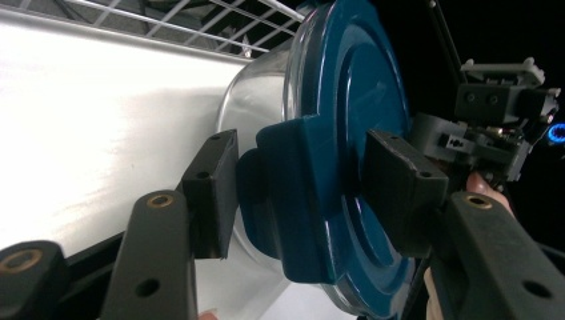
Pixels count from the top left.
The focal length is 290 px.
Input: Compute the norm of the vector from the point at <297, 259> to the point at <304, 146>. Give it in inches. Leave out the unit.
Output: 1.5
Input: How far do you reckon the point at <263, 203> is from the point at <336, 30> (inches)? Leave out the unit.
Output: 2.7
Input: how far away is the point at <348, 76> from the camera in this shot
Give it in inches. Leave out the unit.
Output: 4.3
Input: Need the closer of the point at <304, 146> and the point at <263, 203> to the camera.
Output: point at <304, 146>
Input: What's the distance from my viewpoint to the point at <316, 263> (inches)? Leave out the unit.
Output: 3.6
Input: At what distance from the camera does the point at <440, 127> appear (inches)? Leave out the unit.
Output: 6.7
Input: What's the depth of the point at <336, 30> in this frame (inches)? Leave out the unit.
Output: 4.2
